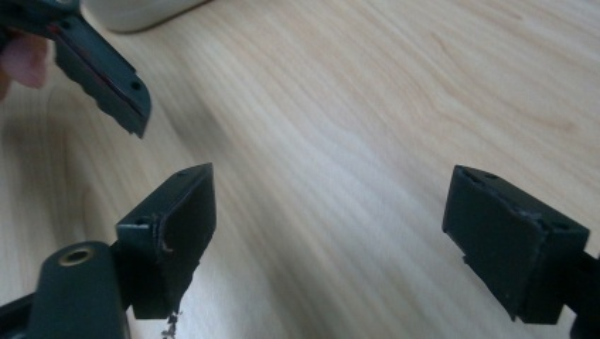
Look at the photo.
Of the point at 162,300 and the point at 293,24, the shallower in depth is the point at 162,300.
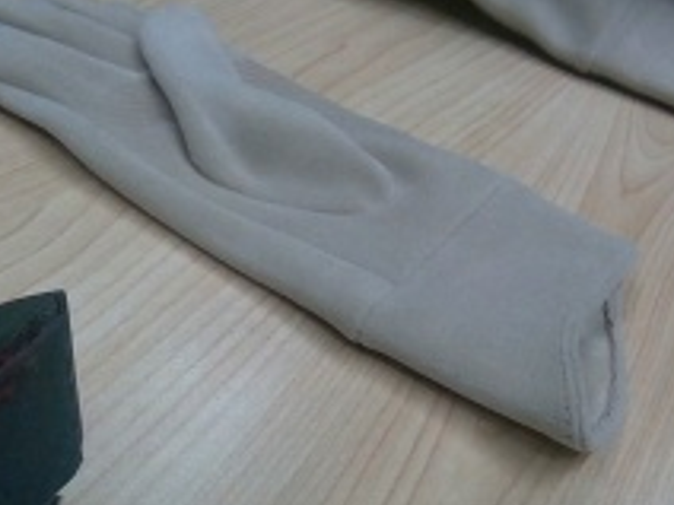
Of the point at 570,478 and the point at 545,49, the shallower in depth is the point at 570,478.
